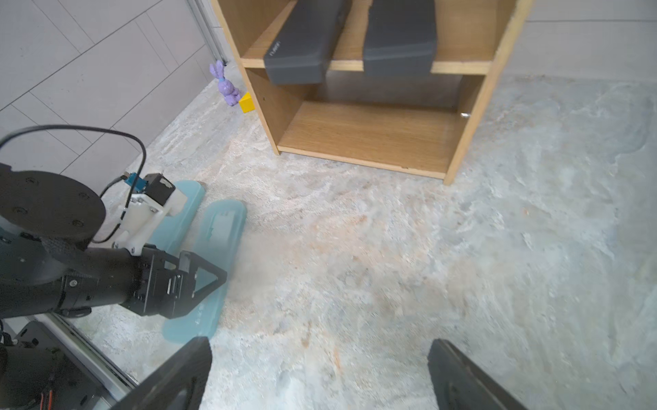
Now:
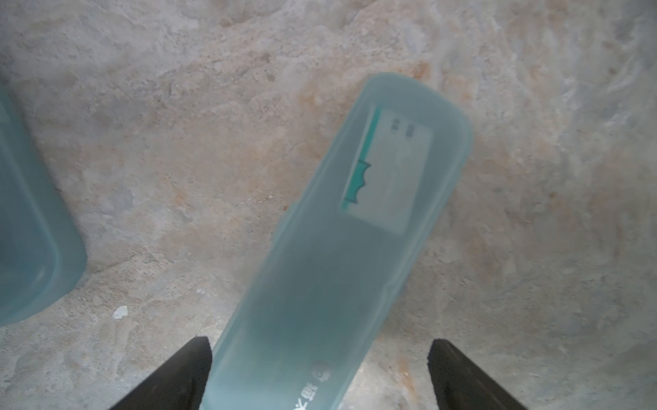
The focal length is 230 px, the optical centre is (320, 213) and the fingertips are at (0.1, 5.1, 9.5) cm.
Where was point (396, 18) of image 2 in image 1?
[355, 198]
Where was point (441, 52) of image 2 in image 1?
[373, 211]
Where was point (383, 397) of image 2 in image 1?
[323, 368]
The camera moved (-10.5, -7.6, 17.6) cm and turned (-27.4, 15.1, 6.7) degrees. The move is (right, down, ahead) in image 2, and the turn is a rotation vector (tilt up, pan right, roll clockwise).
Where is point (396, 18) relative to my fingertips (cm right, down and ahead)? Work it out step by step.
In image 1: (355, 198)
Lens distortion: small
Corrected for the turn = (355, 198) rotated by (27.4, -15.1, -6.7) degrees = (284, 73)
Shift in x = 284 - 396 = -112 px
Pixels from centre = 284 - 320 = -36 px
Depth = (focal length * move right - pixels from centre * move ahead) / shift = (230 * (-10.5) - (-36) * 17.6) / (-112) = (-2415 - (-633.6)) / (-112) = -1781.4 / (-112) = 15.9 cm
Right of the camera ≈ 5.3 cm
Down from the camera ≈ -12.6 cm
Offset = (right, down, depth) - fingertips = (5.3, -12.6, 15.9) - (0.1, 5.1, 9.5) = (5.2, -17.7, 6.4) cm
If I closed now, would that point be between the fingertips? no
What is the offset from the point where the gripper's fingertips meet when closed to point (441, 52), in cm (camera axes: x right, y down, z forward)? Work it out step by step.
In image 1: (373, 211)
Lens distortion: small
Corrected for the turn = (373, 211) rotated by (27.4, -15.1, -6.7) degrees = (306, 89)
Shift in x = 306 - 441 = -135 px
Pixels from centre = 306 - 320 = -14 px
Depth = (focal length * move right - pixels from centre * move ahead) / shift = (230 * (-10.5) - (-14) * 17.6) / (-135) = (-2415 - (-246.4)) / (-135) = -2168.6 / (-135) = 16.1 cm
Right of the camera ≈ 8.5 cm
Down from the camera ≈ -10.6 cm
Offset = (right, down, depth) - fingertips = (8.5, -10.6, 16.1) - (0.1, 5.1, 9.5) = (8.4, -15.7, 6.6) cm
If I closed now, would that point be between the fingertips? no
